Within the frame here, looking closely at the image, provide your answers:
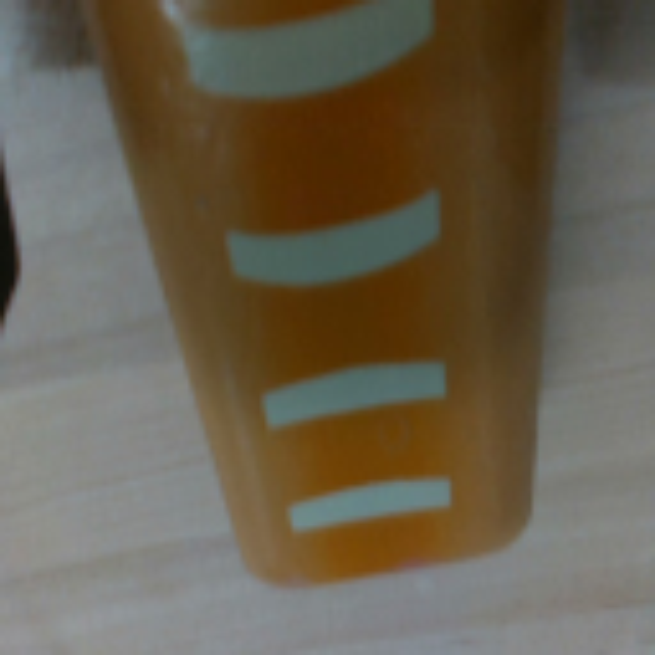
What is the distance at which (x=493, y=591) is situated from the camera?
0.135 meters

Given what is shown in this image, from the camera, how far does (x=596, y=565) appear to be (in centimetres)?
13.1

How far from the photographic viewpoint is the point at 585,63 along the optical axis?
7.7cm

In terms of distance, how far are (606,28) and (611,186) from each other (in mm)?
17

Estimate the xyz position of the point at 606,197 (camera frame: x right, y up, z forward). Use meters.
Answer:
(0.038, 0.013, 0.087)

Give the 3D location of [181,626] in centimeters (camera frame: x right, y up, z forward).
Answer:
(-3.2, -4.9, 13.9)

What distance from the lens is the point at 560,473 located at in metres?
0.116

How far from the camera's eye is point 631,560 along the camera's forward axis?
13.0 centimetres

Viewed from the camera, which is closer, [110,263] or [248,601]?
[110,263]

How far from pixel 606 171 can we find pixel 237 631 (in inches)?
4.06

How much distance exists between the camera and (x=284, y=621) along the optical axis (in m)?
0.139

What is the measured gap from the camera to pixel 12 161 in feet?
0.272

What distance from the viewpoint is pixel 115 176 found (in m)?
0.084

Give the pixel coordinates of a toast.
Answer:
(319, 284)

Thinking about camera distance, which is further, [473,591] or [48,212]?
[473,591]

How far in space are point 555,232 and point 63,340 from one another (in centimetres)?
7.4
